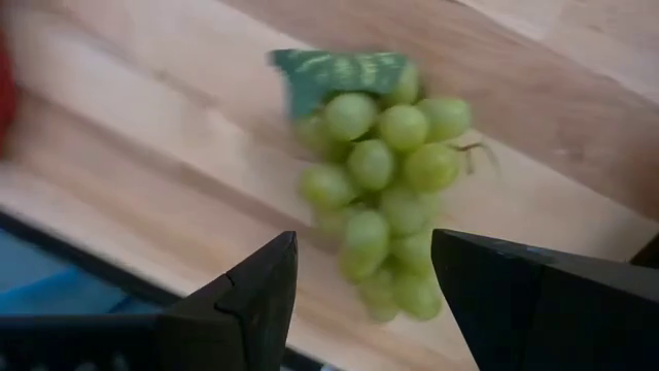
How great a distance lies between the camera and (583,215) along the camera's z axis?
0.168 m

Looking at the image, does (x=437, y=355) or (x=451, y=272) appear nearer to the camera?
(x=451, y=272)

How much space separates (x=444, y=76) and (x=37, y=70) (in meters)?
0.223

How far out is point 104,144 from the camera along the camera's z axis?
199 millimetres

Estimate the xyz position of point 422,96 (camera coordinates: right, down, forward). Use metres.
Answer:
(0.041, -0.043, 0.159)

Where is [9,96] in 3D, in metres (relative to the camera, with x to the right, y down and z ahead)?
(-0.180, -0.050, 0.181)

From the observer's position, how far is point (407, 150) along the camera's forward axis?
14.2 centimetres

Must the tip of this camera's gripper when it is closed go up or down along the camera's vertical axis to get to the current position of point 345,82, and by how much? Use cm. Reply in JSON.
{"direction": "up", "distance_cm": 6.2}

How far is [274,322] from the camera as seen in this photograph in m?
0.078

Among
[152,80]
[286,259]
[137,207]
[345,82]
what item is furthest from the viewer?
[137,207]

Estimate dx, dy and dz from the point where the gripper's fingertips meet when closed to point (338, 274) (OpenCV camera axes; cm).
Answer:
(-1.0, 3.6, 9.7)

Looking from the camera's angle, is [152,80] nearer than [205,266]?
Yes

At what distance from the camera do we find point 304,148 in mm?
180

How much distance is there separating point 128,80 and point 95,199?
86mm

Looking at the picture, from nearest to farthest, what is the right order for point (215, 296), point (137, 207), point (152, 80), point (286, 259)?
point (215, 296)
point (286, 259)
point (152, 80)
point (137, 207)

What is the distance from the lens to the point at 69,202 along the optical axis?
220mm

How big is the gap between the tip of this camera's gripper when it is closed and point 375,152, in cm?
4.6

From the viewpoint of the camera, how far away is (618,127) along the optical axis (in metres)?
0.151

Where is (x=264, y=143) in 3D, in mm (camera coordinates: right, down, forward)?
(-40, -23, 182)

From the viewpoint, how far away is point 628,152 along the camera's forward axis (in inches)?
6.06

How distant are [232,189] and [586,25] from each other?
189 millimetres

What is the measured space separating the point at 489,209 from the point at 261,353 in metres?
0.144

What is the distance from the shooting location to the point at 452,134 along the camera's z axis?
142mm

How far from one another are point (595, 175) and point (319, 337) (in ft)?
0.615

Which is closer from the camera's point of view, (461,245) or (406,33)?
(461,245)

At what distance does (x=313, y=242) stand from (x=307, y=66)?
10.3 centimetres

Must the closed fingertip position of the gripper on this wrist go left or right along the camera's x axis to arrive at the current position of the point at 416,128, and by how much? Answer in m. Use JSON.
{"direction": "right", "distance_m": 0.022}
